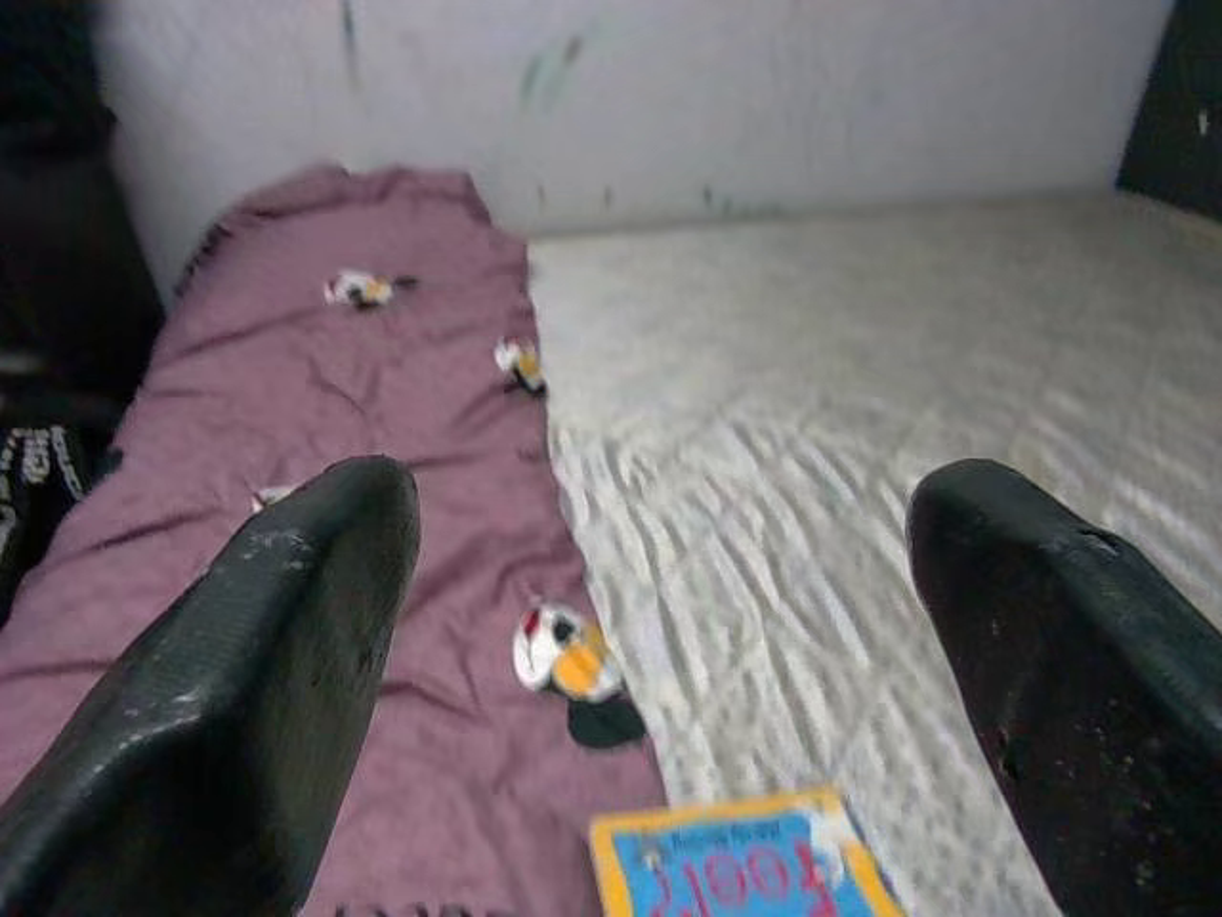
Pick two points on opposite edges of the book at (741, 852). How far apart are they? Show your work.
Actual size ≈ 16.1 cm
Edges: (592, 852), (869, 852)
Size in pixels = 869 - 592 = 277 px
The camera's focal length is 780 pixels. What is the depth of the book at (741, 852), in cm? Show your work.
Depth = focal length · actual size / size in pixels = 780 · 16.1 / 277 = 45.3 cm
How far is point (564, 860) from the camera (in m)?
0.412
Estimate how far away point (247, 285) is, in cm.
106.2
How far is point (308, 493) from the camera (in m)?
0.084
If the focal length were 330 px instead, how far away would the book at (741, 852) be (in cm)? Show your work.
Depth = focal length · actual size / size in pixels = 330 · 16.1 / 277 = 19.2 cm
